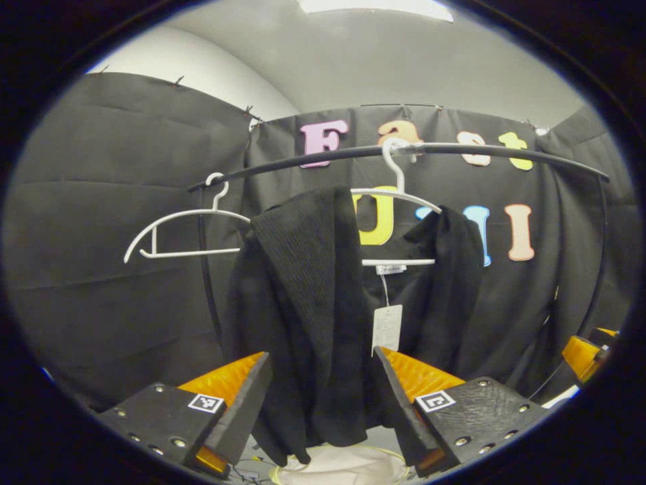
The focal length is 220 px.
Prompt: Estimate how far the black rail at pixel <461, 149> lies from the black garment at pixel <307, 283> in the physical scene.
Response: The vector from the black garment at pixel <307, 283> to the black rail at pixel <461, 149> has a length of 11.7 inches.

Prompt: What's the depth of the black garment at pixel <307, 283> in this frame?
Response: From the lens, the black garment at pixel <307, 283> is about 7.8 inches away.

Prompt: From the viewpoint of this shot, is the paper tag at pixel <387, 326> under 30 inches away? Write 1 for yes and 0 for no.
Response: 1

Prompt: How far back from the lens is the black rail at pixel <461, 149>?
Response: The z-distance from the camera to the black rail at pixel <461, 149> is 9.4 inches.

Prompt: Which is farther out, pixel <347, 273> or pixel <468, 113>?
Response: From the camera's viewpoint, the farther of pixel <347, 273> and pixel <468, 113> is pixel <468, 113>.

